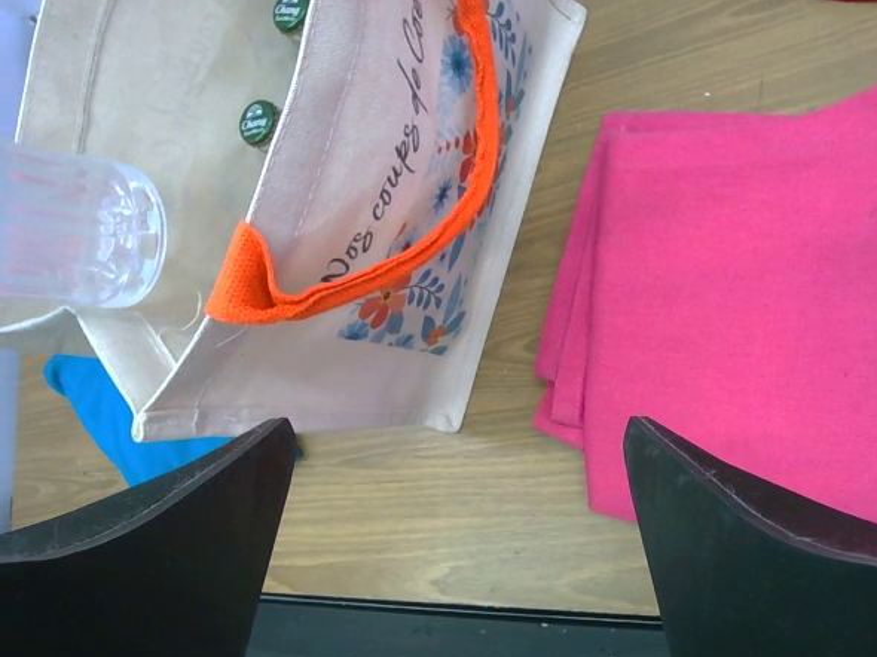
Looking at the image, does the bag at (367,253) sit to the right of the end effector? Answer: no
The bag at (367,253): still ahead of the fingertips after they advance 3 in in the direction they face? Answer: yes
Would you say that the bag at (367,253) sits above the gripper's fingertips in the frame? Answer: yes
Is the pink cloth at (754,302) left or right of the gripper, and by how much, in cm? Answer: right 17.0
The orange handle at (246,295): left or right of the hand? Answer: left
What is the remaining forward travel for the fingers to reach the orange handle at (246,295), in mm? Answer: 79
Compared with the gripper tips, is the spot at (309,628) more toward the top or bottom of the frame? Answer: bottom
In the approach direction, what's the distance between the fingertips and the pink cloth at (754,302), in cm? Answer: 16.4
